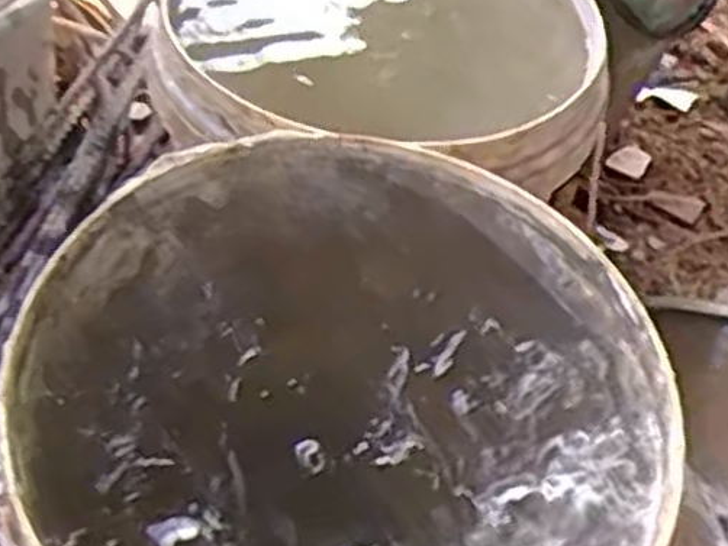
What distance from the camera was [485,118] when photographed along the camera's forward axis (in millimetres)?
855

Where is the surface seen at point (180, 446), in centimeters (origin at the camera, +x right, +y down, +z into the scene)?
(-8.6, 8.1, 50.0)

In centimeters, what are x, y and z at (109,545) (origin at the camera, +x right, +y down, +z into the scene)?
(-11.2, 12.0, 47.3)

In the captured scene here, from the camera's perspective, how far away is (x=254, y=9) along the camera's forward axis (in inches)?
30.20

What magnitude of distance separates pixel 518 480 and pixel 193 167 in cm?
22.4

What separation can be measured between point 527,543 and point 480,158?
23.6 centimetres

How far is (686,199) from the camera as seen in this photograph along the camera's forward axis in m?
1.094

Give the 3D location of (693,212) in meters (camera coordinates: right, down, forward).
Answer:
(0.327, -0.061, 1.087)

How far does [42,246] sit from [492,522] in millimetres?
493

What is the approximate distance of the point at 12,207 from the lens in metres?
0.880

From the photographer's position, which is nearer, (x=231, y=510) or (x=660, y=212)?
(x=231, y=510)

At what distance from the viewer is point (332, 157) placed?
577mm

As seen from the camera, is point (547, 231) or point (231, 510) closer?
point (231, 510)

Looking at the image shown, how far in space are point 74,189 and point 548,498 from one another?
0.522 meters

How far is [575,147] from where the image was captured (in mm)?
677

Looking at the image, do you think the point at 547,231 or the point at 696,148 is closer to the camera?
the point at 547,231

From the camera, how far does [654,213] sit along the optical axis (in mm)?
1077

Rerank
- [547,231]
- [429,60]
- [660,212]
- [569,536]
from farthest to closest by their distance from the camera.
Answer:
1. [660,212]
2. [429,60]
3. [547,231]
4. [569,536]

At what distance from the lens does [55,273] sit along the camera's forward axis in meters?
0.509

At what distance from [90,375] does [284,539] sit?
0.120 meters

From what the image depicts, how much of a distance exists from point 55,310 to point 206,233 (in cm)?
10.2

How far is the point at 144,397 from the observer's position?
1.667 feet

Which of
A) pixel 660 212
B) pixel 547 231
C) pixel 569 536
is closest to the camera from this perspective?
pixel 569 536
